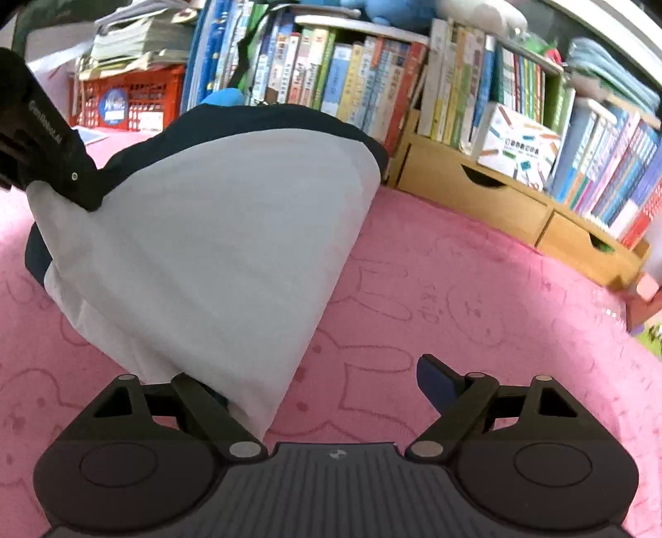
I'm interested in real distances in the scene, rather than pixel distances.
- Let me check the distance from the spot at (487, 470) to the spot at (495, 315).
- Approximately 231mm
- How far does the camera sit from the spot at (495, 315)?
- Approximately 251mm
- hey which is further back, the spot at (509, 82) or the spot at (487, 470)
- The spot at (509, 82)
